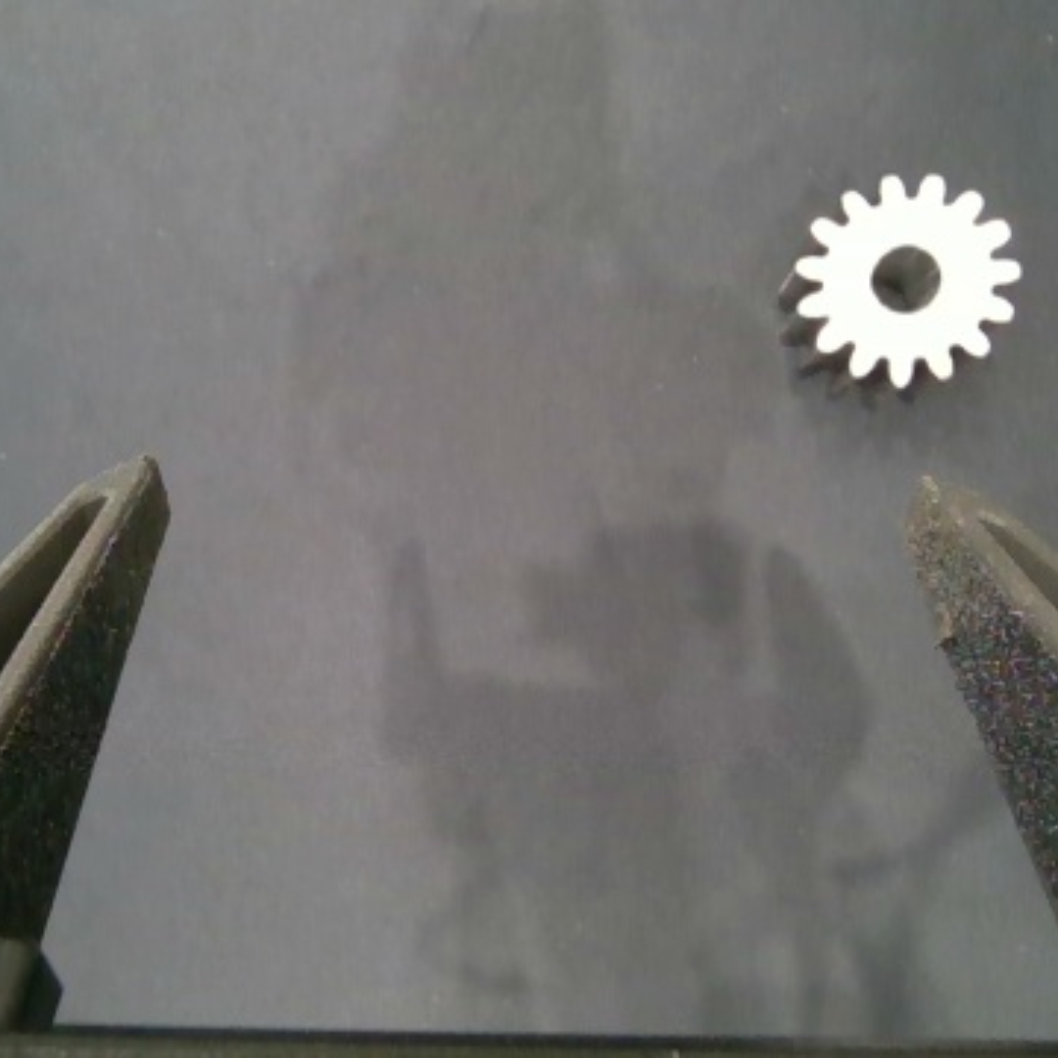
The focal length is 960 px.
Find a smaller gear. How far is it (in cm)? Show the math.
Location: (897, 298)
Opposite edges: (849, 369), (958, 198)
Span in the image = sqrt((958 - 849)^2 + (369 - 198)^2) = 203 px
Actual span: about 4.8 cm
Depth = focal length * actual span / span in the image = 960 * 4.8 / 203 = 22.7 cm
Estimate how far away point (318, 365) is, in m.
0.285
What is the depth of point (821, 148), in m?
0.259
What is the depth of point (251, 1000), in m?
0.293
